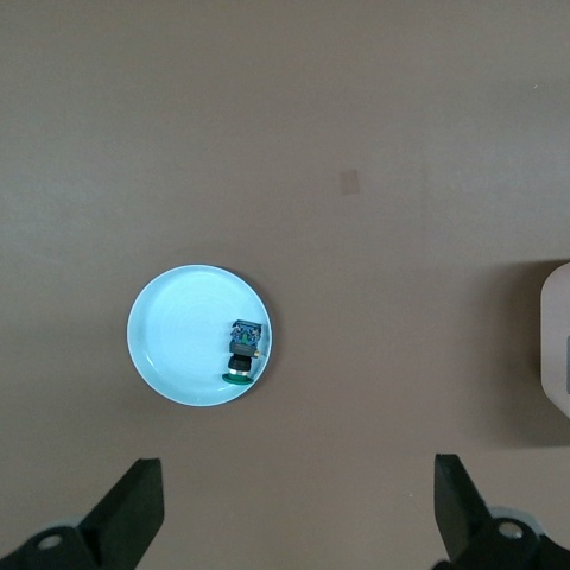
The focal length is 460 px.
The breadth of the light blue plate is about 186 mm.
Measured from the camera, the light blue plate is 604 mm away.
